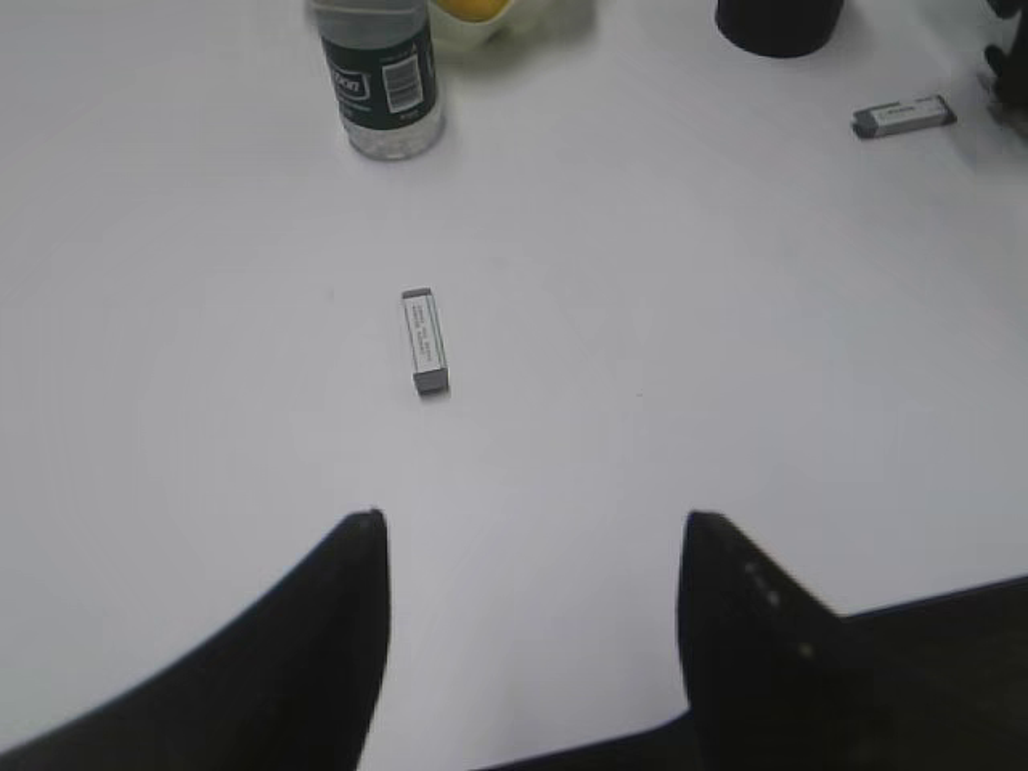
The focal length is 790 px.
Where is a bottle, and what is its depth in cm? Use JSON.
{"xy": [376, 40], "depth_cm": 38.8}
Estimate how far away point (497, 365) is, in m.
0.374
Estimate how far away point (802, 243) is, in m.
0.415
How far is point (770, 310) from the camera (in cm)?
39.1
